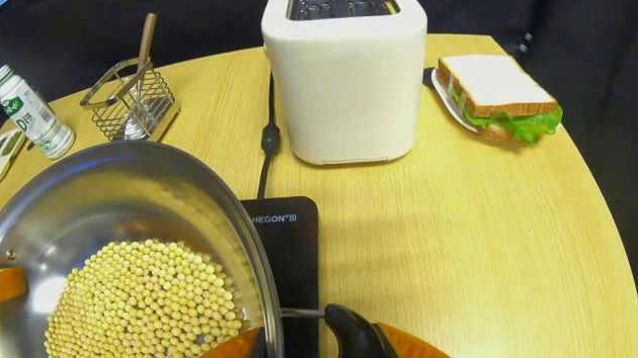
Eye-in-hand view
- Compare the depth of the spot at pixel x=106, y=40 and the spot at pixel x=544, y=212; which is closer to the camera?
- the spot at pixel x=544, y=212
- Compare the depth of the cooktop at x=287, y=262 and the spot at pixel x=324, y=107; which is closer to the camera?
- the cooktop at x=287, y=262
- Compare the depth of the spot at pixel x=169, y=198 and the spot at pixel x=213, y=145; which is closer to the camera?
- the spot at pixel x=169, y=198
